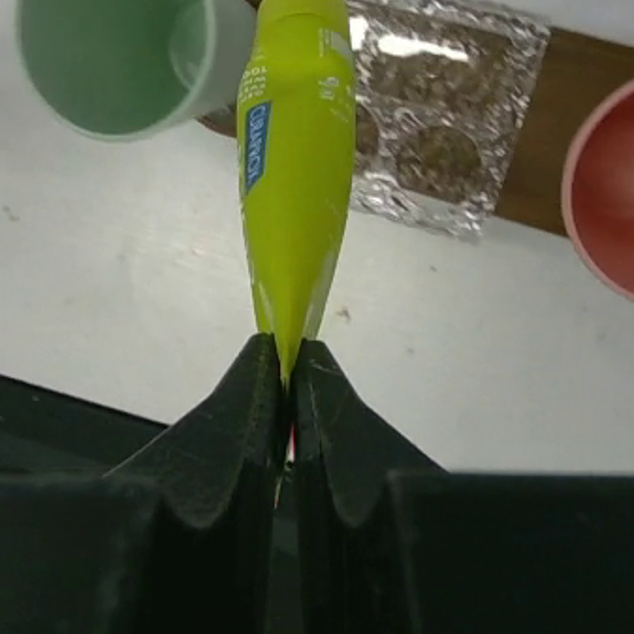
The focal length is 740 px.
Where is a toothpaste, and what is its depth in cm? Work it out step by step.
Pixel: (300, 145)
Edges: (239, 185), (350, 185)
Size in the image = 350 - 239 = 111 px
Real size ≈ 2.5 cm
Depth = focal length * real size / size in the image = 740 * 2.5 / 111 = 16.7 cm
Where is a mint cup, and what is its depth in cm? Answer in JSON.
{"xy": [106, 21], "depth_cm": 34.6}
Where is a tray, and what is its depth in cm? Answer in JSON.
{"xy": [586, 70], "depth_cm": 37.2}
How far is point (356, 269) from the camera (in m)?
0.449
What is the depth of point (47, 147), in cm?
48.1
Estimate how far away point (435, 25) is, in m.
0.310
